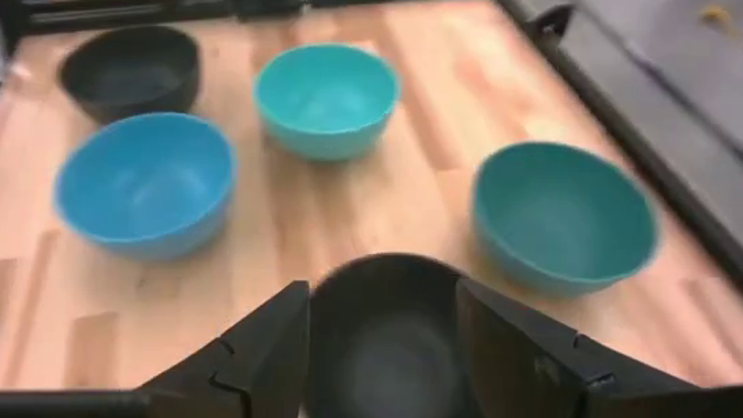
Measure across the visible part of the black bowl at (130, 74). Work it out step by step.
Actual size ≈ 14.2 cm
Opposite edges: (62, 83), (199, 63)
Size in the image = √((199 − 62)² + (83 − 63)²) = 138 px
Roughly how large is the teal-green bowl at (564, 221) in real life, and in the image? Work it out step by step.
Actual size ≈ 14.5 cm
Opposite edges: (474, 219), (654, 219)
Size in the image = 654 − 474 = 180 px
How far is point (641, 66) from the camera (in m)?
2.19
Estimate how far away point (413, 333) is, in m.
0.34
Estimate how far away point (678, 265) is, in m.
0.41
